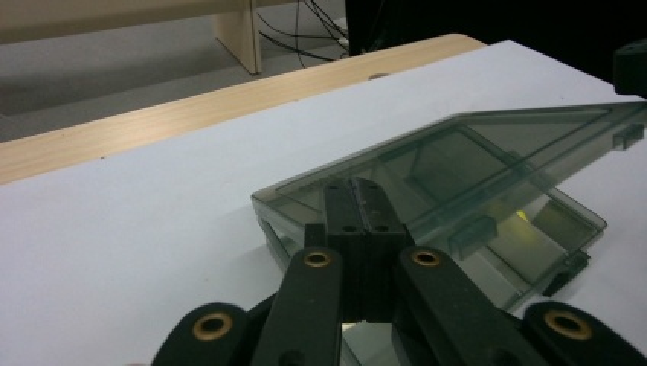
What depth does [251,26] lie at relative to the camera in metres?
1.576

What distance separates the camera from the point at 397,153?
249 mm

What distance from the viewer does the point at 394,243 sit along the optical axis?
78 mm

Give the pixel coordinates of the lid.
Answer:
(472, 153)

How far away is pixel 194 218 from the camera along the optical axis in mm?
254

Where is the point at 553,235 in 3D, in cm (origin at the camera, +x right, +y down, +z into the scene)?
(14.8, 3.4, 21.2)

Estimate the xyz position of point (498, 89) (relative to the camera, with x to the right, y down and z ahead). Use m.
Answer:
(0.228, -0.123, 0.429)

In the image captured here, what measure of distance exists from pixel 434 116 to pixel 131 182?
0.311 meters

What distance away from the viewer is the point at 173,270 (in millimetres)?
223

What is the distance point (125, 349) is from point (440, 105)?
0.373 m

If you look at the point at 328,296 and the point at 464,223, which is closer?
the point at 328,296

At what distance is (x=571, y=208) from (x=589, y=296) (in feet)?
0.206

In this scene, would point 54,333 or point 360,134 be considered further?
point 360,134

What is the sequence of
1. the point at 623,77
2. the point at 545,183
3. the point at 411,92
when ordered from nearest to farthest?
the point at 545,183
the point at 623,77
the point at 411,92

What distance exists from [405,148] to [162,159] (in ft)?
0.698

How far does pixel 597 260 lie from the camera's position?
25.1 cm

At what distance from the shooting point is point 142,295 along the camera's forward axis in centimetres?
21.0

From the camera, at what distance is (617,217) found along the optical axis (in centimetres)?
28.4
